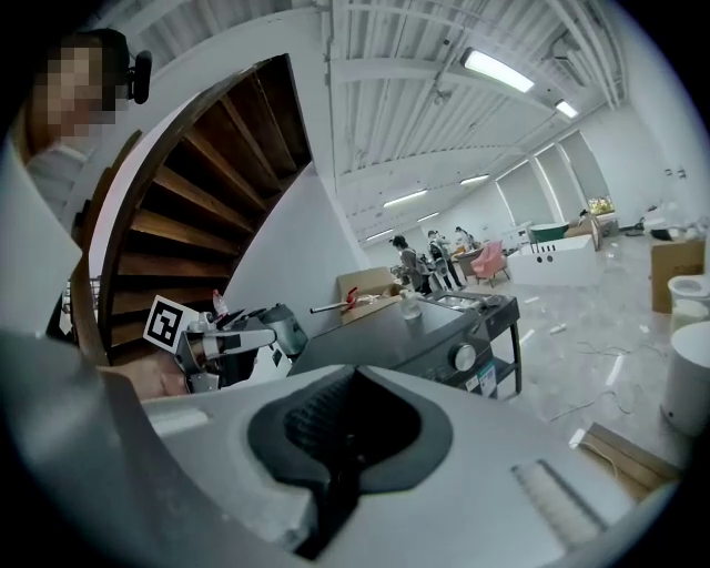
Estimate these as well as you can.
> Point to a round dial, then give the depth in centimeters.
(465, 358), 33 cm
> Distance of point (266, 341) from the lens? Round it.
21 cm
